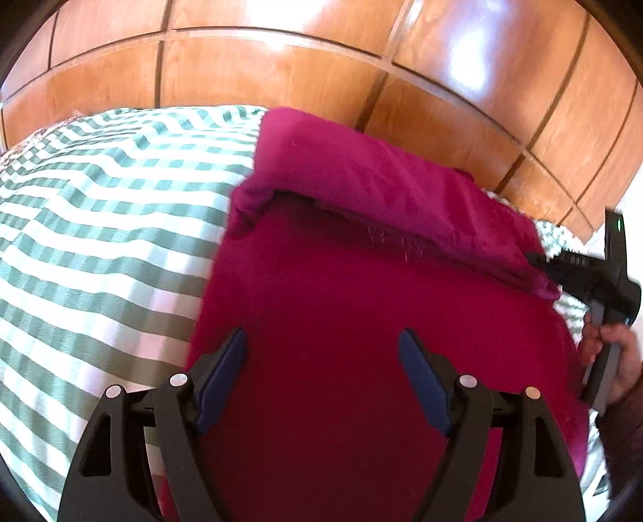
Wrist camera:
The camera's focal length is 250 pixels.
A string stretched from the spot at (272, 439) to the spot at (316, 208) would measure 15 centimeters.
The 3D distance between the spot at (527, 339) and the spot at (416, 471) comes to 17 centimeters.
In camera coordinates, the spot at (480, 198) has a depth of 24 centimeters.
